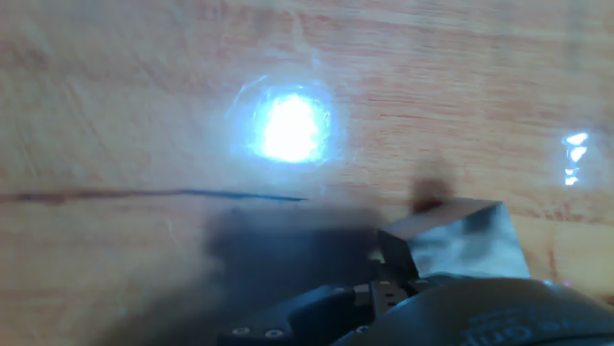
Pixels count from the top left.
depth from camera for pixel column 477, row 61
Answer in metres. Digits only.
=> 0.250
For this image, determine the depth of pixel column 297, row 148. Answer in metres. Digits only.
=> 0.239
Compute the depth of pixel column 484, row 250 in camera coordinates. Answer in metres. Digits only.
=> 0.177
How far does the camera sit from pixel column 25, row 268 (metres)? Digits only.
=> 0.223
